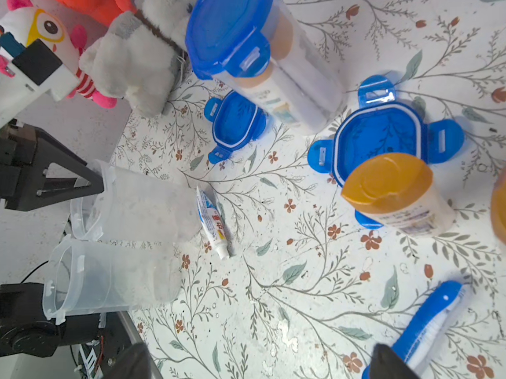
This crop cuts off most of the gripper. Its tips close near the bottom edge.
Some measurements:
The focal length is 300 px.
- My fingers need to get to the bottle at <391, 190>. Left or right, up or down, forward or back, by how much each? Report lengths in cm. Roughly is fine.
- Right: 6 cm, up: 3 cm, forward: 7 cm
- How far forward of the tool tip is the white toothpaste tube at <209, 215>, along the tool axis? Report lengths in cm. Roughly is fine.
- 27 cm
- In which lateral direction, left or right, does the white toothpaste tube at <209, 215> sit relative to the gripper?
- Left
